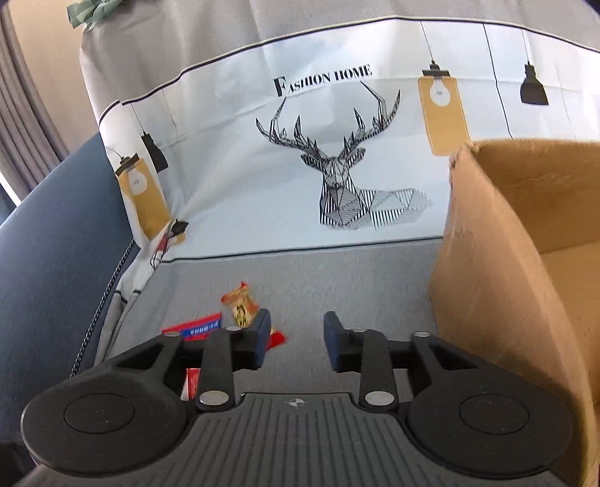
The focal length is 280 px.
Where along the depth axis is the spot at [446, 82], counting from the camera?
Somewhere near 28.0 centimetres.
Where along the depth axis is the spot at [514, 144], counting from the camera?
Somewhere near 11.1 centimetres.
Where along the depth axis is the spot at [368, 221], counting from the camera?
Somewhere near 28.6 centimetres.
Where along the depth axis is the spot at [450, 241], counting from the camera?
Somewhere near 15.3 centimetres.
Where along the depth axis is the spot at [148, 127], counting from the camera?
Somewhere near 35.0 centimetres.
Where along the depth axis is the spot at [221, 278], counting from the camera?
Somewhere near 27.9 centimetres.
